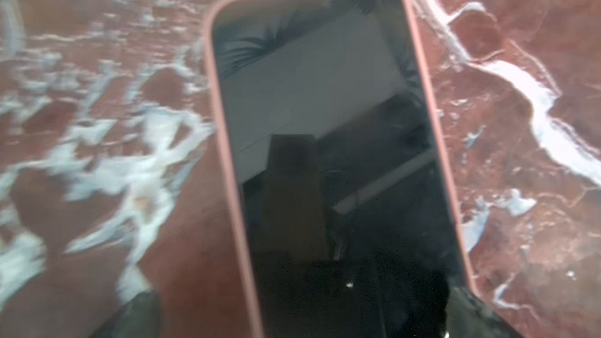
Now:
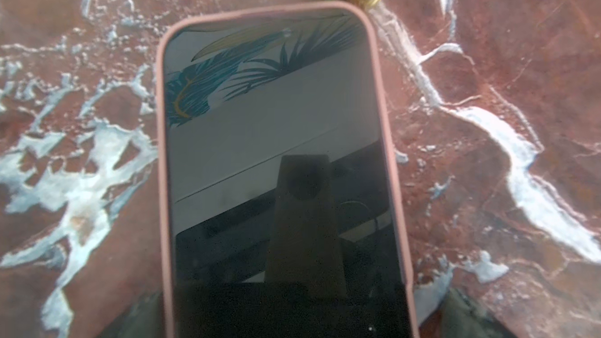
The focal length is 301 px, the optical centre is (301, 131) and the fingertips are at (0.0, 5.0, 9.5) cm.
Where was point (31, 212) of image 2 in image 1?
[93, 198]
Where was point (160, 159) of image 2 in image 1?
[219, 134]
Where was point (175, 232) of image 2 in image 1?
[242, 200]
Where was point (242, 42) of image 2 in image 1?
[283, 15]
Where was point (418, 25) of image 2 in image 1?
out of view
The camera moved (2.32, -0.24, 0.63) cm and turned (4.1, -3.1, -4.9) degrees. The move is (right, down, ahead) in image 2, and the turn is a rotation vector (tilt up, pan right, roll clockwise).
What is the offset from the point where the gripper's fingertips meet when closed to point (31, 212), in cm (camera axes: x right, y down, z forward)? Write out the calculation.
In image 1: (93, 198)
Lens distortion: small
Without the rotation = (93, 198) rotated by (-4.1, 3.1, 4.9) degrees = (107, 201)
Disparity in x = 107 - 31 = 76 px
Pixels from centre = 107 - 301 = -194 px
Depth = (focal length × move right - pixels from centre × move ahead) / disparity = (301 × 2.32 - (-194) × 0.63) / 76 = (698.32 - (-122.22)) / 76 = 820.54 / 76 = 10.8 cm
Right of the camera ≈ -9.8 cm
Down from the camera ≈ 2.7 cm
From the fingertips = (right, down, depth) - fingertips = (-9.8, 2.7, 10.8) - (0.0, 5.0, 9.5) = (-9.8, -2.3, 1.3) cm
Is that point where the fingertips would close? no
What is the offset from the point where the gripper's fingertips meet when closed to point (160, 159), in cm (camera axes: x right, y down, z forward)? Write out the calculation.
In image 1: (219, 134)
Lens distortion: small
Without the rotation = (219, 134) rotated by (-4.1, 3.1, 4.9) degrees = (235, 149)
Disparity in x = 235 - 160 = 75 px
Pixels from centre = 235 - 301 = -66 px
Depth = (focal length × move right - pixels from centre × move ahead) / disparity = (301 × 2.32 - (-66) × 0.63) / 75 = (698.32 - (-41.58)) / 75 = 739.9 / 75 = 9.9 cm
Right of the camera = (x - centre x) × depth / focal length = (160 - 301) × 9.9 / 301 = -4.6 cm
Down from the camera = (y - centre y) × depth / focal length = (159 - 131) × 9.9 / 301 = 0.9 cm
From the fingertips = (right, down, depth) - fingertips = (-4.6, 0.9, 9.9) - (0.0, 5.0, 9.5) = (-4.6, -4.1, 0.4) cm
Is that point where the fingertips would close? no
